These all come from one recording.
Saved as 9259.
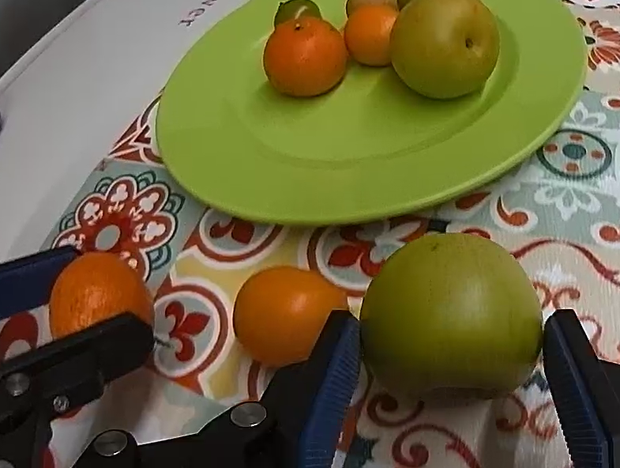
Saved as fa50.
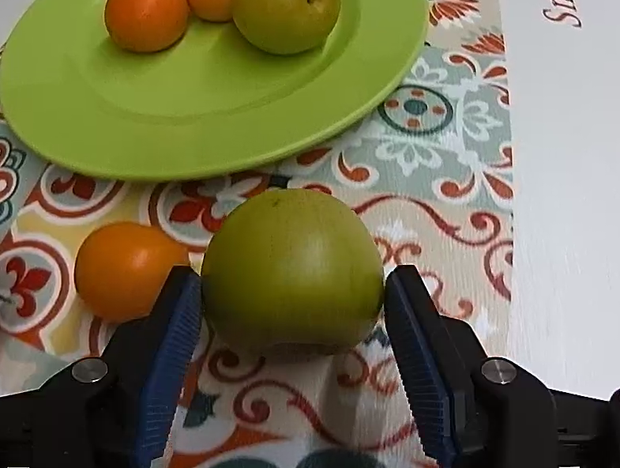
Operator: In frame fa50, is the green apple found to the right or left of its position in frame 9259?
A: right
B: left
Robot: B
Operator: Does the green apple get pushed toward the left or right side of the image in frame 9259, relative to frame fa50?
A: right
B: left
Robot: A
